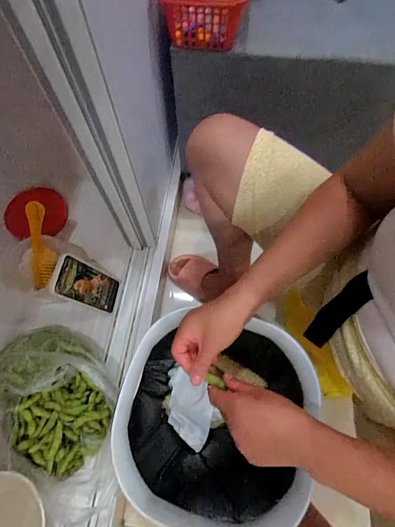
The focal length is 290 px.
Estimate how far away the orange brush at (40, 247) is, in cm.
57.0
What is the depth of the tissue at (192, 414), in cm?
55.1
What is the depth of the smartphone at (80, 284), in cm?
58.0
